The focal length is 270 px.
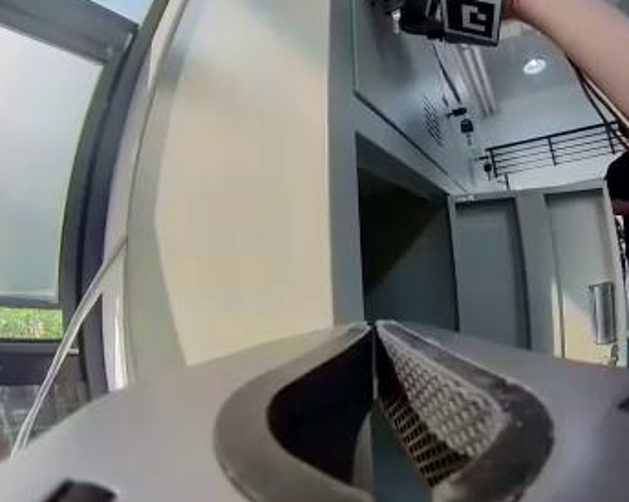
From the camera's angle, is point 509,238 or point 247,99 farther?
point 509,238

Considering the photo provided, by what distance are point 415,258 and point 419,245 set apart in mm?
21

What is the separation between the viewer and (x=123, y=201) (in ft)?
1.557

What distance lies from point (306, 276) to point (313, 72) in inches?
5.00

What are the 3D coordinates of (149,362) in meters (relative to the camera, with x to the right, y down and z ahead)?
(-0.211, 0.146, 0.337)

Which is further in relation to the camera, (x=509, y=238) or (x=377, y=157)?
(x=509, y=238)

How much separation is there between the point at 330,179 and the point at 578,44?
0.786 ft

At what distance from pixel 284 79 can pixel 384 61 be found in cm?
10.9

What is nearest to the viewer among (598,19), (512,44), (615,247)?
(598,19)

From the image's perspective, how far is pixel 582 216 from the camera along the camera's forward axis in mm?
287

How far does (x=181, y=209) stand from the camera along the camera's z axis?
10.63 inches

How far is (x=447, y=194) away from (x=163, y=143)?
0.392m

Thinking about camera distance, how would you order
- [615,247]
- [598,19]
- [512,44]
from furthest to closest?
1. [512,44]
2. [615,247]
3. [598,19]

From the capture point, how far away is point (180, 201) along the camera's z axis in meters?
0.275

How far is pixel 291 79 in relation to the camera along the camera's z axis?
6.58 inches

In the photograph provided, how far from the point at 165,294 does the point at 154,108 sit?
329 mm

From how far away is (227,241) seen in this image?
0.205 m

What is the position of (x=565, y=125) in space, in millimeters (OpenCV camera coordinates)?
(5460, -2573, 4068)

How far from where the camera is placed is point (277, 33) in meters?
0.187

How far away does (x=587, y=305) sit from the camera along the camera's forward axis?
28.6 cm

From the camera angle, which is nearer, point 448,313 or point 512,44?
point 448,313

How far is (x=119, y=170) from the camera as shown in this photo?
0.552 meters

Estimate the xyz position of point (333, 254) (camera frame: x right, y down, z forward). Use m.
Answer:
(0.010, 0.002, 0.140)
